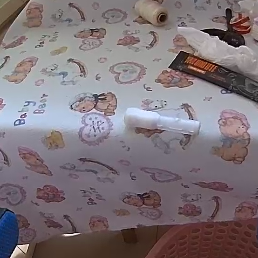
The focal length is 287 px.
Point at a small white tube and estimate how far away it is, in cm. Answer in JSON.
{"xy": [162, 122], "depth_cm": 19.3}
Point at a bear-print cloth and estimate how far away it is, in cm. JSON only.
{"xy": [119, 77], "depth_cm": 24.7}
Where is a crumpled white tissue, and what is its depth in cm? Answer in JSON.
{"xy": [225, 47], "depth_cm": 22.9}
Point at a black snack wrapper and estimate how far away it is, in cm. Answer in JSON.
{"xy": [225, 80], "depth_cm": 22.8}
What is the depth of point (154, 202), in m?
0.267
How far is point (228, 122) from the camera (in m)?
0.199
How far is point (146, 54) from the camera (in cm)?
27.3
